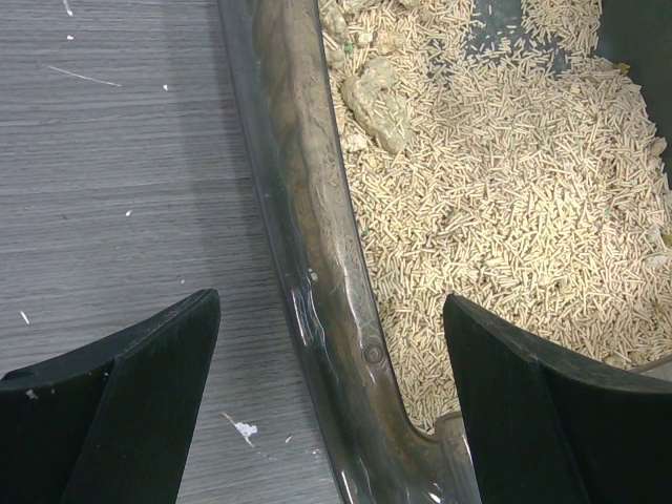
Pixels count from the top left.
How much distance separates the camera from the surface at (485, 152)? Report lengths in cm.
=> about 23.1 centimeters
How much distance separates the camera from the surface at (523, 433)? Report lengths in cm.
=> about 8.7 centimeters
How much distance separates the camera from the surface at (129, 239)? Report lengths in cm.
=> about 20.8 centimeters
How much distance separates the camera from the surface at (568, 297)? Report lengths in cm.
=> about 22.6 centimeters
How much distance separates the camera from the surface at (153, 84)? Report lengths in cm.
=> about 22.1 centimeters
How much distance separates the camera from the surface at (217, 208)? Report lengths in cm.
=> about 21.8 centimeters
